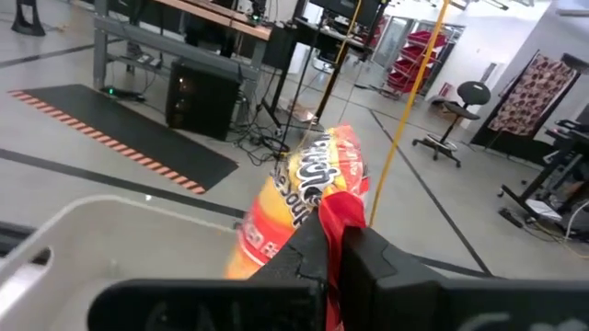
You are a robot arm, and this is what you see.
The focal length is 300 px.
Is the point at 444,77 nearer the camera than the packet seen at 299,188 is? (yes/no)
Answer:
no
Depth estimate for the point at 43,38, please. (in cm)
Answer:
271 centimetres
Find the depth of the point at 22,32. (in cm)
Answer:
266 centimetres
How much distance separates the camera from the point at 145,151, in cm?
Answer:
182 centimetres
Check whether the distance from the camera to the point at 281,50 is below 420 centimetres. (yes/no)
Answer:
yes
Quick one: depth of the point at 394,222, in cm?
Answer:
214 centimetres
